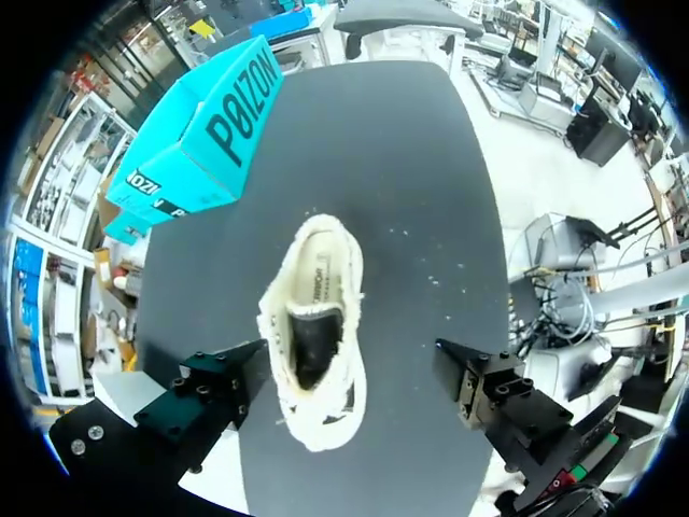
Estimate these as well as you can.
What's the distance from my viewpoint to the shoe near (324,257), in inches? Answer in JSON. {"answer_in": 9.0}
Measured from the camera, is point (509,109) farther than point (254,324)? Answer in JSON. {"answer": true}
What's farther from the viewpoint: point (157,291) or point (176,193)? Answer in JSON. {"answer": "point (157,291)"}
Can you tell me which is farther away, point (395,157) or point (269,85)? Answer in JSON. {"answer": "point (269,85)"}
Is point (283,227) nearer than 7 inches to the camera or not? Answer in JSON. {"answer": false}
How distant is the shoe near (324,257) from point (395,157), in inches? Answer in JSON. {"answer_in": 7.6}
